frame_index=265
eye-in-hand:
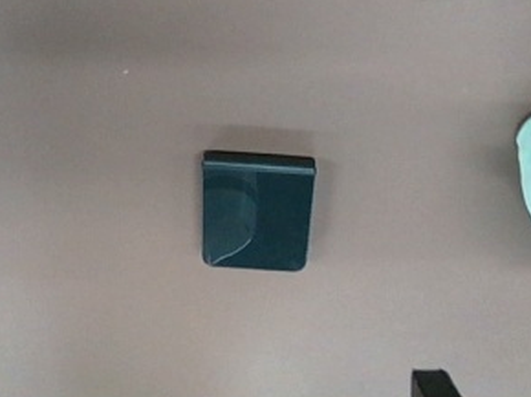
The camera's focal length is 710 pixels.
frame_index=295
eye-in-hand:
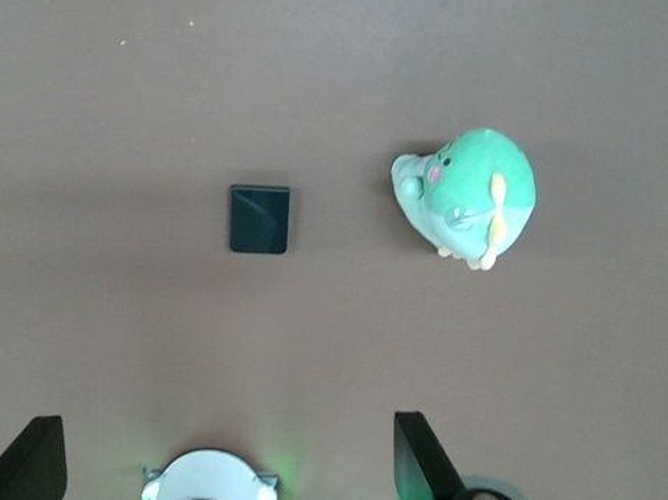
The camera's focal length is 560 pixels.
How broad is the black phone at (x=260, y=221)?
~7.0 centimetres
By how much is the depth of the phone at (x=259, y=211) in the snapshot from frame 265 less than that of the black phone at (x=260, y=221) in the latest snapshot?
22.7 centimetres
